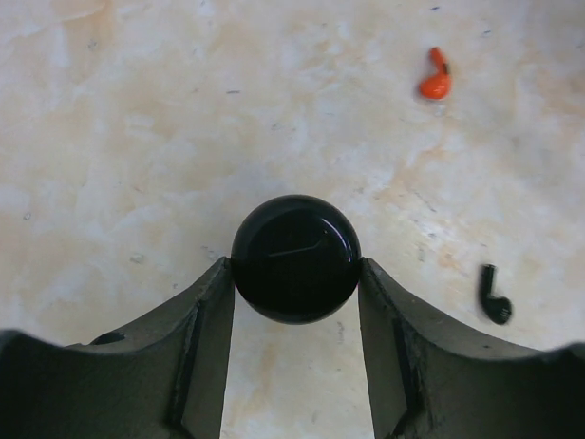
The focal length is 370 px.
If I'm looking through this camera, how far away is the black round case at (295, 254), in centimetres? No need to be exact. 13 cm, roughly.
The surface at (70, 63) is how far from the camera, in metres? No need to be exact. The depth is 0.21 m.
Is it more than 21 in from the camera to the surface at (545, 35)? nope
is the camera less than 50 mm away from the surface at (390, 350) nope
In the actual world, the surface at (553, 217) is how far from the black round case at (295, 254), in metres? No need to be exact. It's about 0.17 m.
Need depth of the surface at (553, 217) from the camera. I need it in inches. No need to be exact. It's about 8 in away.
